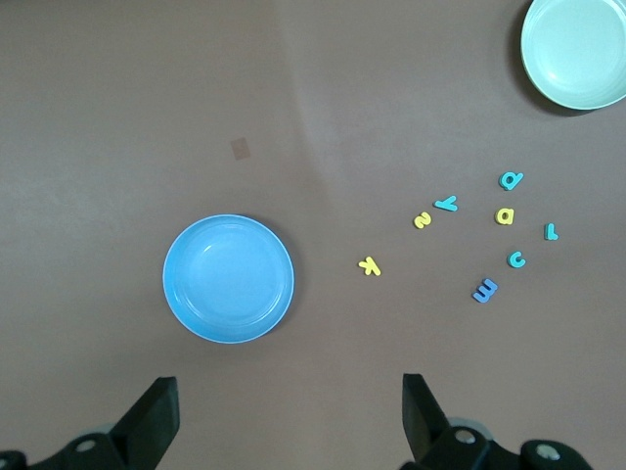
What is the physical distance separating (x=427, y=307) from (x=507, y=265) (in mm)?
142

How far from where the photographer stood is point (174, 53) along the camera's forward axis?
21.82 inches

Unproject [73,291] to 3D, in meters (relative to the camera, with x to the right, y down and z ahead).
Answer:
(-0.383, 0.082, 0.594)

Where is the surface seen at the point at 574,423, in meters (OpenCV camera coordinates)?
(0.433, 0.308, 0.629)

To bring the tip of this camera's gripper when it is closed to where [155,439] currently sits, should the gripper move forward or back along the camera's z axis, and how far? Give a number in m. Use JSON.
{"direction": "back", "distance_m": 0.036}

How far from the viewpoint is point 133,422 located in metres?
0.115

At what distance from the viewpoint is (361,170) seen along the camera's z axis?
0.579m

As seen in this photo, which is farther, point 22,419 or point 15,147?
point 22,419

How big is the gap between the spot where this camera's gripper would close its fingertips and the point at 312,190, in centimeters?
43.9

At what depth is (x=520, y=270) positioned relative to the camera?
59.9 centimetres

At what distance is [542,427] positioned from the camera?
2.064 feet

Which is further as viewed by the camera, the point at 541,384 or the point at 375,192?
the point at 541,384

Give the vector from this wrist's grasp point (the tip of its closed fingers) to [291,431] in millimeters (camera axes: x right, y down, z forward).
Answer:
(-30, 256, 461)

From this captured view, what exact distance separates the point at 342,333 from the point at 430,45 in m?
0.459

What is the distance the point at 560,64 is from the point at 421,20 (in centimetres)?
21.9

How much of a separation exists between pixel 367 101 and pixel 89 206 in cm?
45.3

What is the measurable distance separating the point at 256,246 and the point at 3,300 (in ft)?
1.351

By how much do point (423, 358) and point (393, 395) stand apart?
0.077 metres

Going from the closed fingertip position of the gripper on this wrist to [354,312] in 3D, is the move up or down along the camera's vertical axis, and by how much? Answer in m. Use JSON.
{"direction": "down", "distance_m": 0.055}

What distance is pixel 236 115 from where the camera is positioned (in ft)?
1.857

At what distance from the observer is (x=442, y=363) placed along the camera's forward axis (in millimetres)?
615

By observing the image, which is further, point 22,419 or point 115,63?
point 22,419

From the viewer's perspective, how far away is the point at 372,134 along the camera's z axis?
0.572 meters

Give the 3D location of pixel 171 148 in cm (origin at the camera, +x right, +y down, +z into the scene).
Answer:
(-21.8, -13.7, 57.0)

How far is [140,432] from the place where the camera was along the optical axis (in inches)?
4.64
